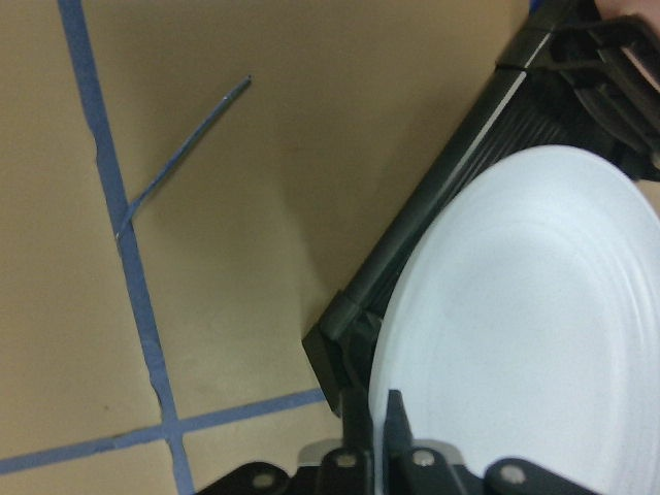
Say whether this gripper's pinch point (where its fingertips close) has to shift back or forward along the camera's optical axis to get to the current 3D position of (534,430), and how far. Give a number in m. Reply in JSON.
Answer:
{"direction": "forward", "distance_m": 0.041}

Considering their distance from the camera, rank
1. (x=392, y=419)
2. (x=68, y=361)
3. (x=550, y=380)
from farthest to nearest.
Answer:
(x=68, y=361)
(x=550, y=380)
(x=392, y=419)

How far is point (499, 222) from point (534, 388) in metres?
0.076

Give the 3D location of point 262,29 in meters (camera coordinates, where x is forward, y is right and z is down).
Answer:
(0.238, -0.035, -0.110)

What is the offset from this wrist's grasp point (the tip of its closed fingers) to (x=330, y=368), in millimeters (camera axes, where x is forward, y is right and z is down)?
(102, -14, 8)

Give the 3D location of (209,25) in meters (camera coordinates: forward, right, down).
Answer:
(0.232, -0.060, -0.109)

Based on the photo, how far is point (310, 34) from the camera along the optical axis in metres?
0.245

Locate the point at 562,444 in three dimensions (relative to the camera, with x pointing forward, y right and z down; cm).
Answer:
(21.0, 10.1, 8.6)

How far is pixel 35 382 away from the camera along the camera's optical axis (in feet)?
0.825

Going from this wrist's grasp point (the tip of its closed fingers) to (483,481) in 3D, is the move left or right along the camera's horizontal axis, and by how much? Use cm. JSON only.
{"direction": "right", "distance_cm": 2.1}

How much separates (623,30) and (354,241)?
17.0cm

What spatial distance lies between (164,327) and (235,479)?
6.78 inches

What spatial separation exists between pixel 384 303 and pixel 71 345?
16.9cm

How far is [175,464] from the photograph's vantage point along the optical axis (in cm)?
28.5

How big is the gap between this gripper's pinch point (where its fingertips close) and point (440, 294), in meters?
0.050

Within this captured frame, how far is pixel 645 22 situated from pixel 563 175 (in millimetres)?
115

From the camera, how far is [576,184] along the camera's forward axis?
6.98 inches

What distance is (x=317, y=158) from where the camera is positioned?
261 mm

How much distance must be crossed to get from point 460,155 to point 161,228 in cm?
16.6

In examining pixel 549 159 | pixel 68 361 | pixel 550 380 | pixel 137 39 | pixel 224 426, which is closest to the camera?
pixel 549 159

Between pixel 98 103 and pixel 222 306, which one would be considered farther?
pixel 222 306

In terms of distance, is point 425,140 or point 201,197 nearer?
point 201,197

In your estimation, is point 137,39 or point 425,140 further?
point 425,140

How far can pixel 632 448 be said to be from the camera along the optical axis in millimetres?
217

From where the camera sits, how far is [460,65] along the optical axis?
26.9 cm

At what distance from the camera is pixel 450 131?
277mm

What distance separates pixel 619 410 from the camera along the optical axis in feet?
0.712
